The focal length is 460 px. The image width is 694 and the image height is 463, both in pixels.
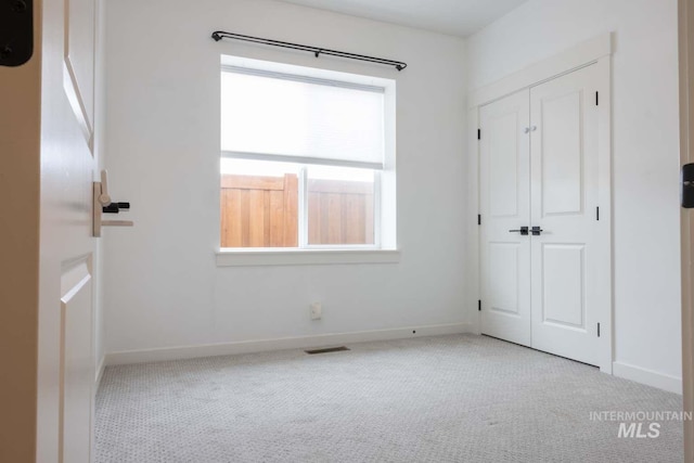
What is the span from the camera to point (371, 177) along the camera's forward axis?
4.16 meters

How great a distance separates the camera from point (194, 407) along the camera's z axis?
7.57ft

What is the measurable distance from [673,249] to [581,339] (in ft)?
2.88

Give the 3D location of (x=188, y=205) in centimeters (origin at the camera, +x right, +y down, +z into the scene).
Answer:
(-114, -19, 333)

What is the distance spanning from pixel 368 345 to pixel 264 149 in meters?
1.76

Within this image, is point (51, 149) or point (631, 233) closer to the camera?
point (51, 149)

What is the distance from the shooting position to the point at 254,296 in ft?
11.5

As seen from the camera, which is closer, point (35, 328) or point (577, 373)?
point (35, 328)

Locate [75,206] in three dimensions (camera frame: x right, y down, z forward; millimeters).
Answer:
(-325, -30, 556)

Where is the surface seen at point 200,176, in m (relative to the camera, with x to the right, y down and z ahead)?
(-1.06, -0.40, 3.37)

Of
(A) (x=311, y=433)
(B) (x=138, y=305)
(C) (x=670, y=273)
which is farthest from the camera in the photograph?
(B) (x=138, y=305)

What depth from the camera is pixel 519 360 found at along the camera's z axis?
3230 millimetres

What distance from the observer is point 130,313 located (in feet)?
10.3

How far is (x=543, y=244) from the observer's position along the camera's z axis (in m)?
3.50

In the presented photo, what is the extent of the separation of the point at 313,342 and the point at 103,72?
2.39m

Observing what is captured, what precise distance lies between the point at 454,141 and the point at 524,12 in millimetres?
1158

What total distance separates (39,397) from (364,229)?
383 cm

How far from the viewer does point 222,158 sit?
3.58 m

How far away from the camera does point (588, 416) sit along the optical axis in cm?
217

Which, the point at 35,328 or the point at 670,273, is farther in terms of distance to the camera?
the point at 670,273

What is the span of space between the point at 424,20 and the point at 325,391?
3148 millimetres

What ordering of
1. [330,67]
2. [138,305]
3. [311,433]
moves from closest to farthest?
[311,433]
[138,305]
[330,67]

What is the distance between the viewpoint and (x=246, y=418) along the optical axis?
2168 mm
